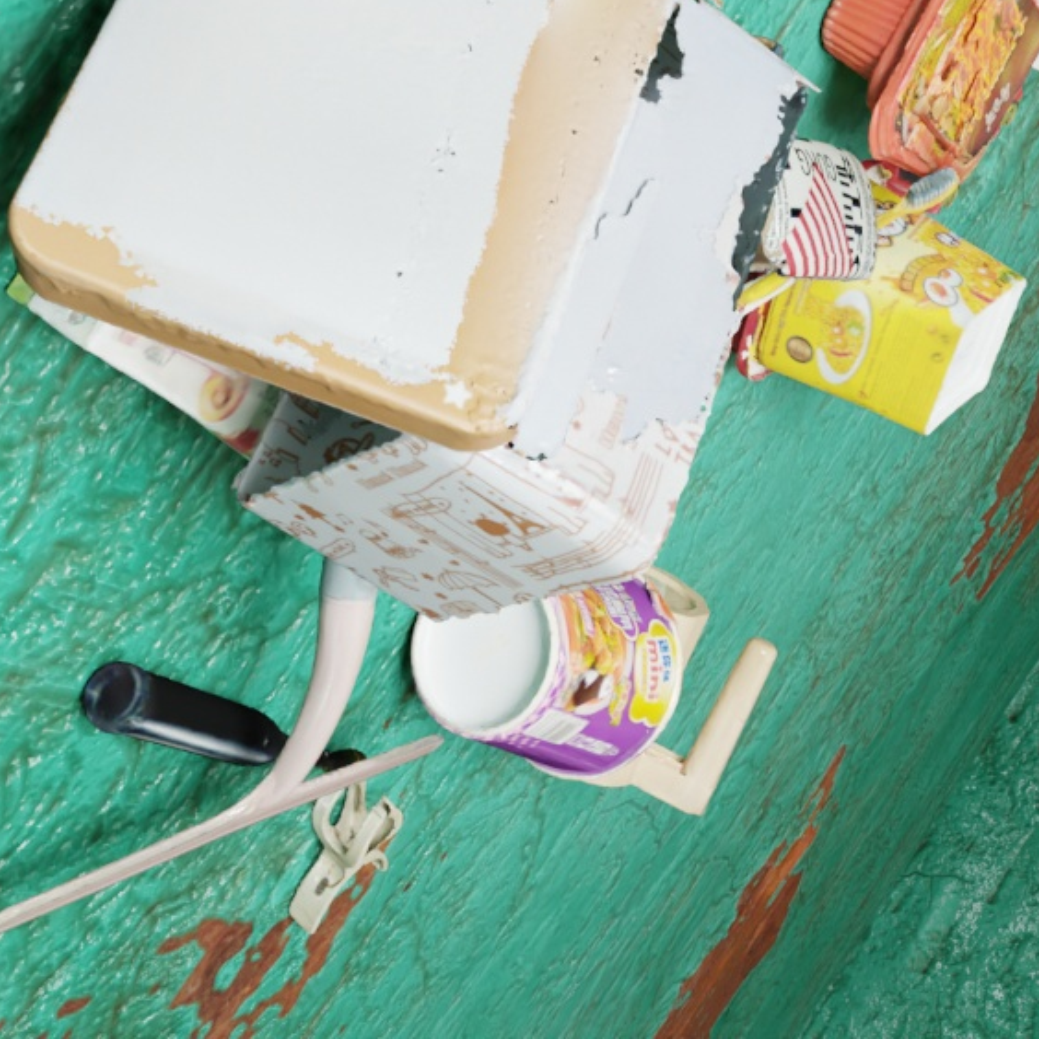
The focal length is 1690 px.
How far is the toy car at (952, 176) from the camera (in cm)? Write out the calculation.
Edges: (872, 166), (1018, 90)
Physical size parallel to the image plane ≈ 9.6 cm
Size in the image = √((1018 − 872)² + (166 − 90)²) = 165 px
Depth = focal length × physical size / size in the image = 1690 × 9.6 / 165 = 98.3 cm
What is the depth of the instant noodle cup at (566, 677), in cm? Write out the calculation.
Edges: (410, 663), (686, 663)
Physical size parallel to the image plane ≈ 13.3 cm
Size in the image = 686 − 410 = 276 px
Depth = focal length × physical size / size in the image = 1690 × 13.3 / 276 = 81.4 cm
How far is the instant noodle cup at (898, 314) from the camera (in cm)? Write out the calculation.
Edges: (740, 295), (989, 378)
Physical size parallel to the image plane ≈ 14.2 cm
Size in the image = √((989 − 740)² + (378 − 295)²) = 262 px
Depth = focal length × physical size / size in the image = 1690 × 14.2 / 262 = 91.6 cm
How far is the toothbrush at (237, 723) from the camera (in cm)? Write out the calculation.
Edges: (86, 681), (336, 770)
Physical size parallel to the image plane ≈ 11.0 cm
Size in the image = √((336 − 86)² + (770 − 681)²) = 265 px
Depth = focal length × physical size / size in the image = 1690 × 11.0 / 265 = 70.2 cm
